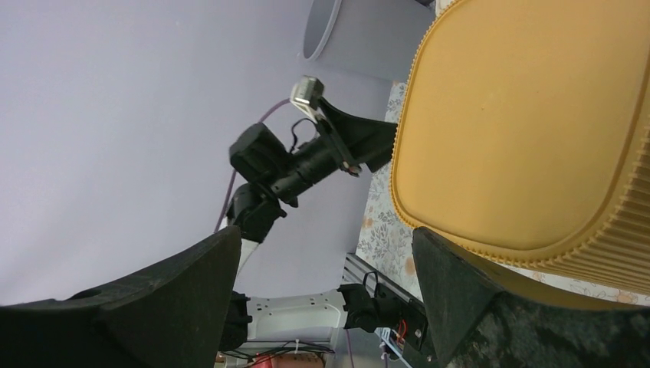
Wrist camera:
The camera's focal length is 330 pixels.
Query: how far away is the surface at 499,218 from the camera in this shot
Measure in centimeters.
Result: Approximately 20.3 cm.
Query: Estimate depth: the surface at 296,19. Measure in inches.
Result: Approximately 35.1 in.
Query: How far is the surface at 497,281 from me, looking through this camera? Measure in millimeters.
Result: Approximately 81 mm.
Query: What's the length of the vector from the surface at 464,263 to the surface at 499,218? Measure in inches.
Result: Approximately 5.0 in.
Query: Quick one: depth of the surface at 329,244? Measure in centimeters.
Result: Approximately 101.2 cm.
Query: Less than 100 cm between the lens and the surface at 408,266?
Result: Yes.
